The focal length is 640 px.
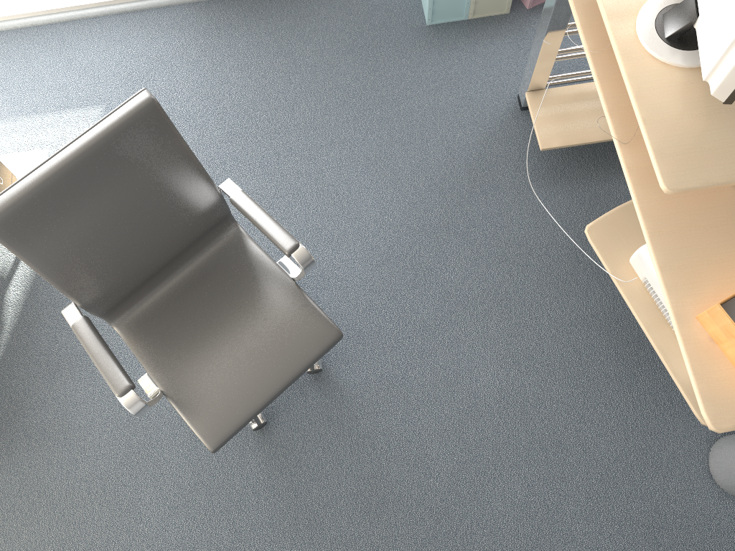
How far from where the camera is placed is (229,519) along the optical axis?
2.16 meters

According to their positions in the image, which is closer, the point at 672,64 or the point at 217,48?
the point at 672,64

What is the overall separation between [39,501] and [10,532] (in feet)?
0.43

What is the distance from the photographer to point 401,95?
2698 millimetres

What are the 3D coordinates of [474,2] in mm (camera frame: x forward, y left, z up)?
(2727, -457, 1170)

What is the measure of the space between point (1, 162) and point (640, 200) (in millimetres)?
2187

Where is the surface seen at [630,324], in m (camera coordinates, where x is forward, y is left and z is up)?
(2.32, -0.96, -0.18)

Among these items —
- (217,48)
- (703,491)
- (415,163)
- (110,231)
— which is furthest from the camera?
(217,48)

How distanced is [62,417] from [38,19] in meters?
1.82

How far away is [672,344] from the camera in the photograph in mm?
2013

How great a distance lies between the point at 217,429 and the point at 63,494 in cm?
88

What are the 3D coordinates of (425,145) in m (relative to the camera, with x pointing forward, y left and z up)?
(2.61, -0.24, 0.53)

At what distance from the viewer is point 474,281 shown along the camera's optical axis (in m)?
2.40

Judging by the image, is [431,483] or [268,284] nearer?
[268,284]

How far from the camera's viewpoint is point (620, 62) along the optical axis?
1657 mm

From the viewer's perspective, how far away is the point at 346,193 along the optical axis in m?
2.55

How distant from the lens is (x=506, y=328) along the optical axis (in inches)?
92.1

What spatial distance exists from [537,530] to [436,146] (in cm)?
149

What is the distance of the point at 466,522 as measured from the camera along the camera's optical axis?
2.12 m

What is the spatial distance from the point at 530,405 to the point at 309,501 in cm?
84

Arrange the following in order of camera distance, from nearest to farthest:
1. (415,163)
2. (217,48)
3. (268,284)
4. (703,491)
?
(268,284)
(703,491)
(415,163)
(217,48)

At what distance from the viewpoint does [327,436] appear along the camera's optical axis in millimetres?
2237

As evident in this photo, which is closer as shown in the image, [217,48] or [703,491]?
[703,491]
